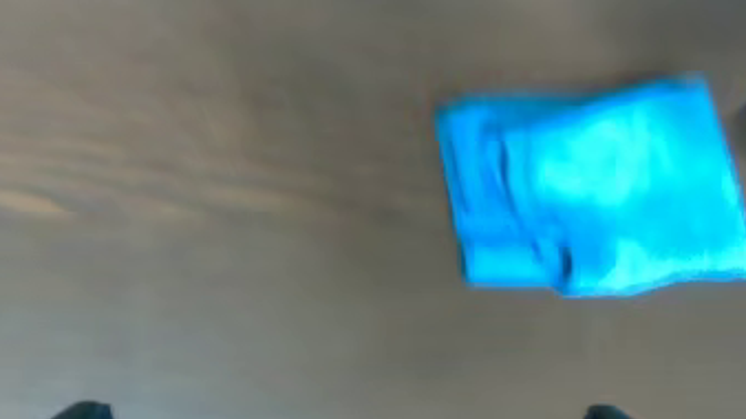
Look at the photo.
- How far does the blue cloth lie from the point of view of this shot, in mm? Roughly is fine.
- 394 millimeters
- How wide must the gripper open to fit around the blue cloth, in mm? Roughly is fine.
- 110 millimeters
- The blue cloth, length end to end, in mm? Roughly is fine.
- 159 millimeters
